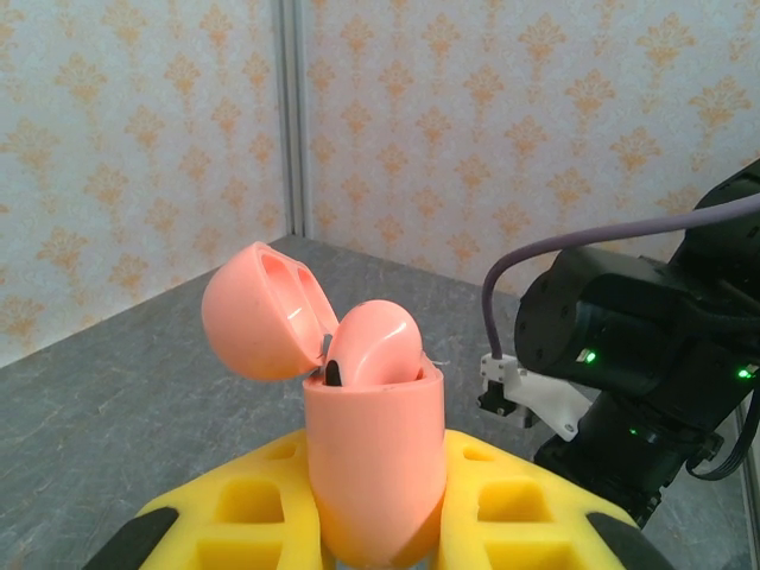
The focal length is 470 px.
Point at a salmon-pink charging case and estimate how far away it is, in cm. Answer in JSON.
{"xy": [375, 428], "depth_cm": 6.0}
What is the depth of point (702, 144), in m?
0.556
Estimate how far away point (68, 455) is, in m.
0.410
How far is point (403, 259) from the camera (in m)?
0.844
